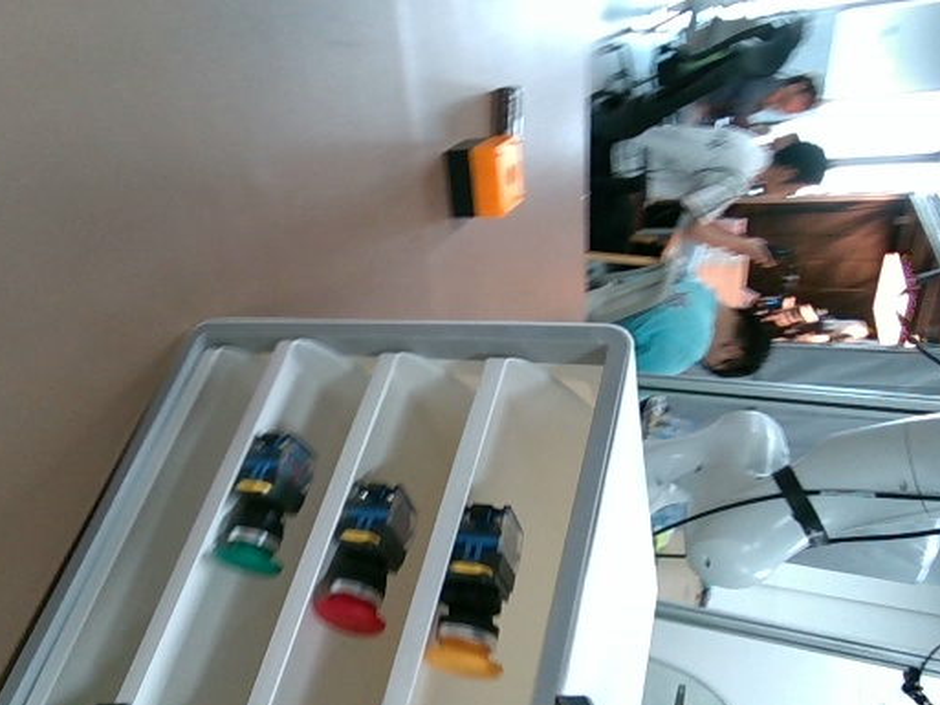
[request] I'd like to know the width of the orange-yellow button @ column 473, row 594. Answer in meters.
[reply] The orange-yellow button @ column 473, row 594: about 0.032 m.
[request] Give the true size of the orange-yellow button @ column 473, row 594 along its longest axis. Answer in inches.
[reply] About 3.1 in.
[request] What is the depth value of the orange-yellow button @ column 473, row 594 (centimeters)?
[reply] Looks like 32.8 cm.
